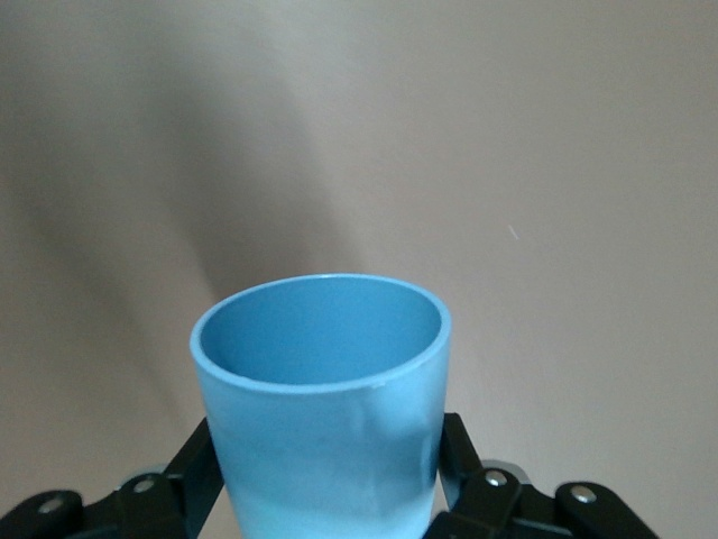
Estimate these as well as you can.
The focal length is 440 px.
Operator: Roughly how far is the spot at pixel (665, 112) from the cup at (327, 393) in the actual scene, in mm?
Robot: Roughly 315 mm.
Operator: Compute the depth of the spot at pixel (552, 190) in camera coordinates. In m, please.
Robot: Roughly 0.291 m.
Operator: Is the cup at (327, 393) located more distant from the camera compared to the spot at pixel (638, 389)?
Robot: No.
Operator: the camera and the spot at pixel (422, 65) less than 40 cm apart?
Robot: Yes.
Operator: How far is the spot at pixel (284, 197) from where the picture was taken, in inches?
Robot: Roughly 10.7 in.
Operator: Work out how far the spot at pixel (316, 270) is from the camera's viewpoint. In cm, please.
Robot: Roughly 27.8 cm.
